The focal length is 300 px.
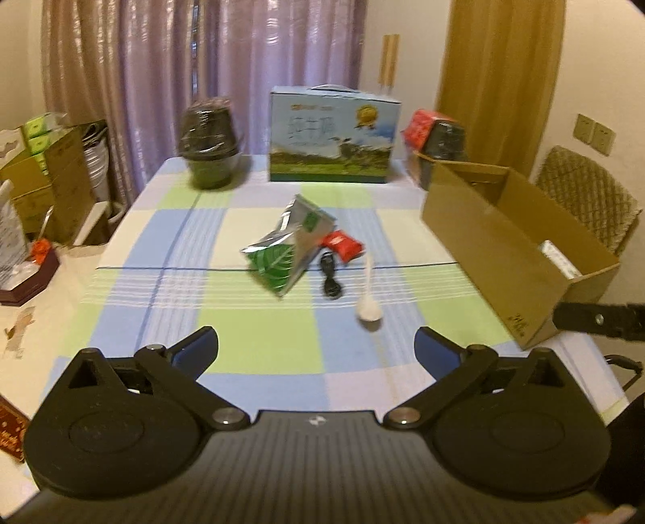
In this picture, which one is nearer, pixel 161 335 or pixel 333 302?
pixel 161 335

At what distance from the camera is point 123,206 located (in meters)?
1.457

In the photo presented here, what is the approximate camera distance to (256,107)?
1.390m

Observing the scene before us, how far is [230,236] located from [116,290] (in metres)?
0.208

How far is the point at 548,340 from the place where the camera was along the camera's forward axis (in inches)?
13.42

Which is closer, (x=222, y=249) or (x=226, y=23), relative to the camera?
(x=222, y=249)

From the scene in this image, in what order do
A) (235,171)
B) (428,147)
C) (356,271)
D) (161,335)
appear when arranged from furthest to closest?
1. (235,171)
2. (428,147)
3. (356,271)
4. (161,335)

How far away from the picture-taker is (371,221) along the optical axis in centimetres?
55.8

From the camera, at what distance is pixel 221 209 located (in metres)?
0.551

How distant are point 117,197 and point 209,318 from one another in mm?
1561

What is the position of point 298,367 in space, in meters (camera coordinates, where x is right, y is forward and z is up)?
(-0.021, 0.311, -0.121)

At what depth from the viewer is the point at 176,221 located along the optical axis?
50.8cm

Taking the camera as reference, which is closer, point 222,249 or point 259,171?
point 222,249

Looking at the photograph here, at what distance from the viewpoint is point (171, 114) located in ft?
4.259

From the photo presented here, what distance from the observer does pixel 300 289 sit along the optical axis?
411 millimetres

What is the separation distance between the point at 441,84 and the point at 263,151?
1.048 m

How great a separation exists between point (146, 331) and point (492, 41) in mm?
1077

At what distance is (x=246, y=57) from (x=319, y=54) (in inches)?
14.26

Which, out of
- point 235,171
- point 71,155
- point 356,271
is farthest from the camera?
point 71,155

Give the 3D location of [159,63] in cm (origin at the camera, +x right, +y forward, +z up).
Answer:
(-78.6, 112.2, 95.8)

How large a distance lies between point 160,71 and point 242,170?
3.412ft

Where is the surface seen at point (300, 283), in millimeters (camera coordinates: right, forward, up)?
(-23, 419, -38)

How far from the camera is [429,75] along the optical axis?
74.7 cm
